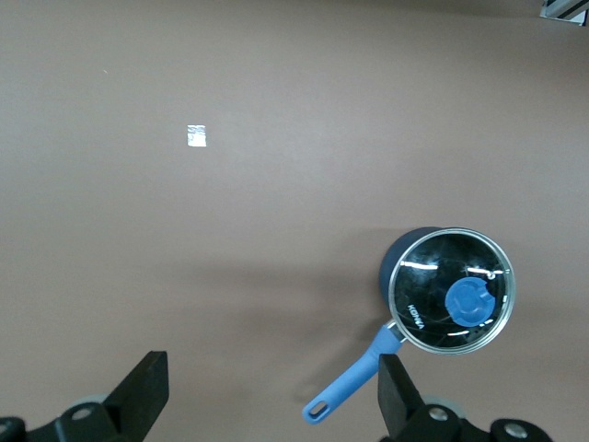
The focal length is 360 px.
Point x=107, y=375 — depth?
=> 21.8 inches or so.
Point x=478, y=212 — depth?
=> 21.7 inches or so.
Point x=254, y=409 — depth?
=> 22.3 inches or so.
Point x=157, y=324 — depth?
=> 21.6 inches or so.
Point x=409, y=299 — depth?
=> 18.4 inches or so.
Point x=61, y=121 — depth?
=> 20.5 inches or so.
